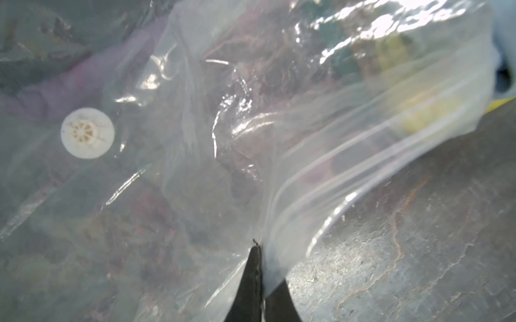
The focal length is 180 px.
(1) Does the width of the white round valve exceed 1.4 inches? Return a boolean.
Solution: true
